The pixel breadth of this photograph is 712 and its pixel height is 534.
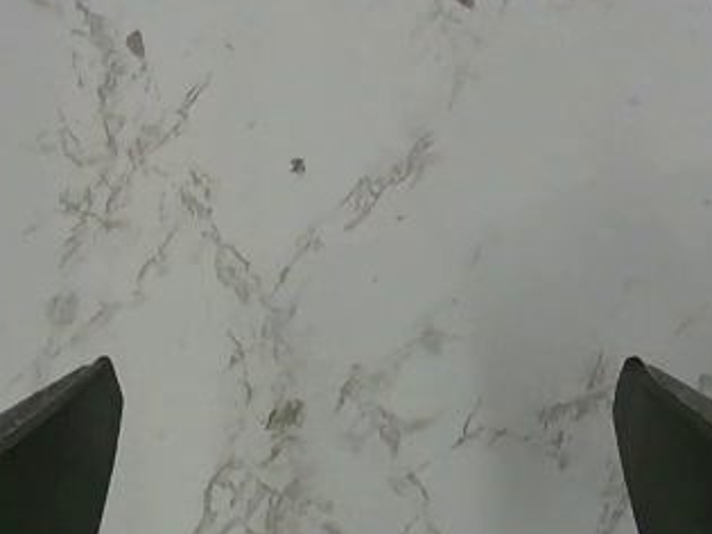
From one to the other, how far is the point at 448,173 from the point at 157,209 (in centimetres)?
10.5

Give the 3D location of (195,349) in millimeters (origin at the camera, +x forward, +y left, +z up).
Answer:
(286, 51, -26)

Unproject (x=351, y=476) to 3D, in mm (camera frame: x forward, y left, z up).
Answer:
(254, 1, -60)

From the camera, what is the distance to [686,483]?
11.7 centimetres

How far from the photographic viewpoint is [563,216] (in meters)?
0.258

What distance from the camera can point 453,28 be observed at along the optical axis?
29.4 centimetres

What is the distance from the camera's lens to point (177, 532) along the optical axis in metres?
0.266

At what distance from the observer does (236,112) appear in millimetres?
313

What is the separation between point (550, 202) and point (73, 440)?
0.171m

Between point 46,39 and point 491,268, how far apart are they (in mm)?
214

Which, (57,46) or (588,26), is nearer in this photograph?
(588,26)

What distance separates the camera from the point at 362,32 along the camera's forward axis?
0.306 m

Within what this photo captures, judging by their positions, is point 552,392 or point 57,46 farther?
point 57,46

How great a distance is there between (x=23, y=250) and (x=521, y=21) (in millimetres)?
194

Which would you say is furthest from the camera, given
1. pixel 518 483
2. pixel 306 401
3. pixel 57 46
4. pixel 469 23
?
pixel 57 46

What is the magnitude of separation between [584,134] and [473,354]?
2.93 inches

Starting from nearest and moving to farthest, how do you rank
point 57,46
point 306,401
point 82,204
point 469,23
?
point 306,401
point 469,23
point 82,204
point 57,46

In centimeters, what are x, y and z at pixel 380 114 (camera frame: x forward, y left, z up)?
(29.2, -0.8, 5.0)

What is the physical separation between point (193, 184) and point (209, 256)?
2.9 centimetres

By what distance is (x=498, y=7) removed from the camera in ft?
0.953

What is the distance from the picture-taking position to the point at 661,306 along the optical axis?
0.785ft

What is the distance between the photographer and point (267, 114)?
30.8 centimetres
